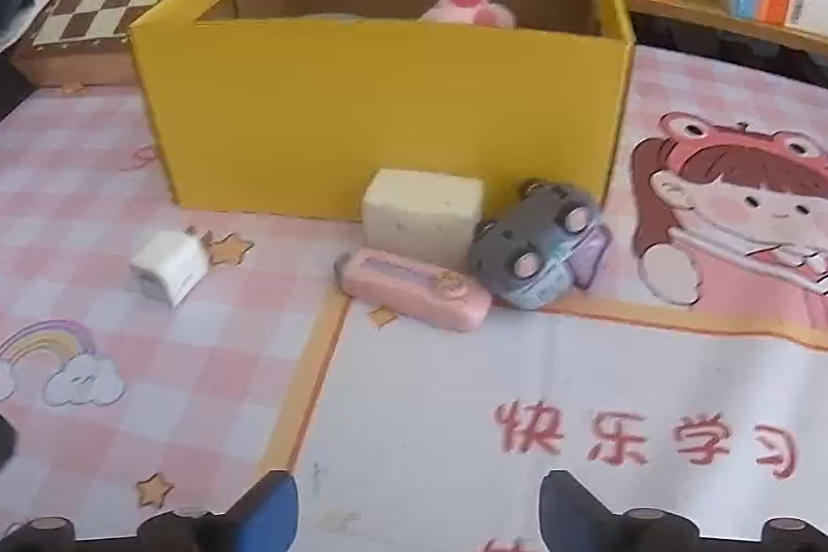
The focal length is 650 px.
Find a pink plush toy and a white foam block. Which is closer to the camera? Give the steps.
Pink plush toy: pixel (462, 2), depth ≈ 37.1 cm
White foam block: pixel (424, 216), depth ≈ 29.5 cm
Depths: 29.5 < 37.1
Answer: white foam block
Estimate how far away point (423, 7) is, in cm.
44.1
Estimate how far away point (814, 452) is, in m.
0.24
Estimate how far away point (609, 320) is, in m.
0.30
